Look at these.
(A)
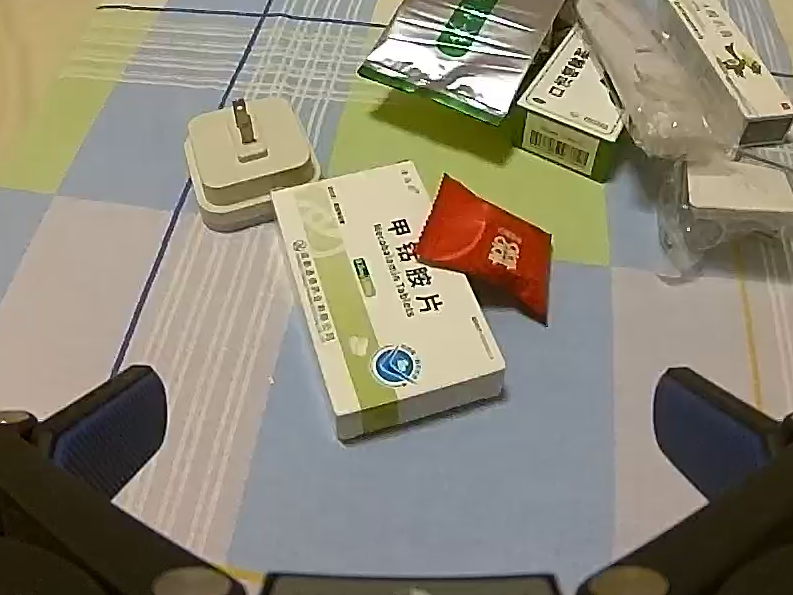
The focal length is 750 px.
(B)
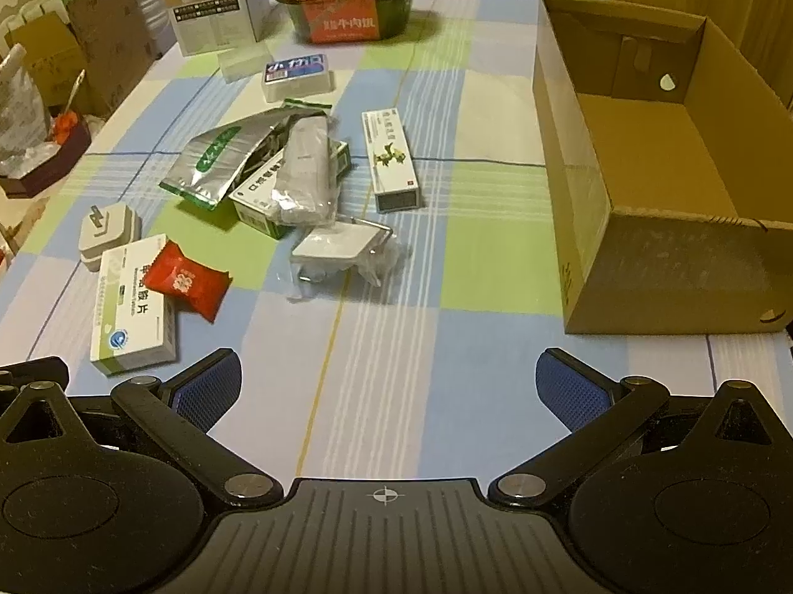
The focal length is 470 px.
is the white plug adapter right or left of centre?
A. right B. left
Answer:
B. left
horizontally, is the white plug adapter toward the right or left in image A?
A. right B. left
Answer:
B. left
